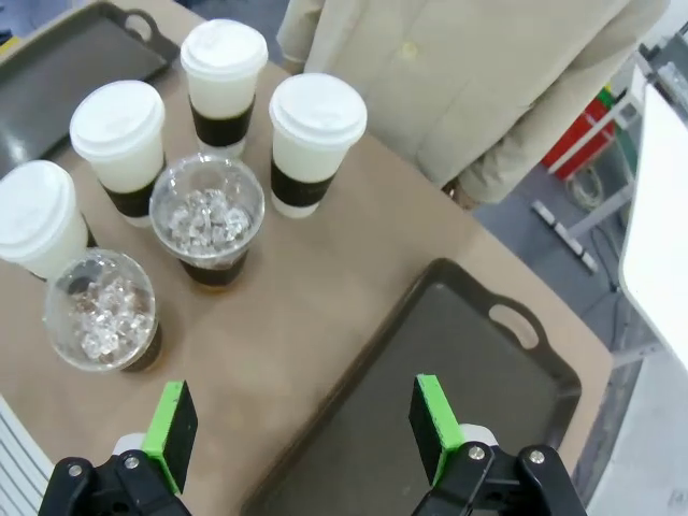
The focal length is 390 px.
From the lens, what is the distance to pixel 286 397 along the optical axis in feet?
1.288

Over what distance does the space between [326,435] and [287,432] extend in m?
0.040

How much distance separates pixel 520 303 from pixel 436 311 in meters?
0.105

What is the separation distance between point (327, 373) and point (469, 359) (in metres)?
0.154

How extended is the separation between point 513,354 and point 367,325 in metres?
0.169

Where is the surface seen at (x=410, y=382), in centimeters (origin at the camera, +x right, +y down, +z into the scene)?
(7.7, 11.7, 39.4)

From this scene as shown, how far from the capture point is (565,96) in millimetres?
371

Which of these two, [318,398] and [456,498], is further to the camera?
[318,398]

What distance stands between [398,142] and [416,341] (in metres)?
0.277

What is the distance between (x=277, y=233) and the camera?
0.465 m

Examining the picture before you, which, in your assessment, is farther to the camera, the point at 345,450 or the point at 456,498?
the point at 345,450

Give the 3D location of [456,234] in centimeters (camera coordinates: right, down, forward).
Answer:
(14.6, -4.2, 46.1)

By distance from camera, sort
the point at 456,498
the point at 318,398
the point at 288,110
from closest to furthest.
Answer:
the point at 456,498 < the point at 288,110 < the point at 318,398

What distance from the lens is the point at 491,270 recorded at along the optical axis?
0.443 metres

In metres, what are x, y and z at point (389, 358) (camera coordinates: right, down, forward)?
(0.056, 0.093, 0.403)

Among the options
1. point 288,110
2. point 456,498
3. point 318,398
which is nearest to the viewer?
point 456,498

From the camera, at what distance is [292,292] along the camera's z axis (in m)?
0.437

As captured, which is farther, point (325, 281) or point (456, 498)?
point (325, 281)

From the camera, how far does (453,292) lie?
0.431 meters

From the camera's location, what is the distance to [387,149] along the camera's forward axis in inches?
20.07

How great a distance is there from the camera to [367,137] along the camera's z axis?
1.699 feet

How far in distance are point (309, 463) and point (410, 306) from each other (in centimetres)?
19.6

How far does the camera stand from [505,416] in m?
0.376
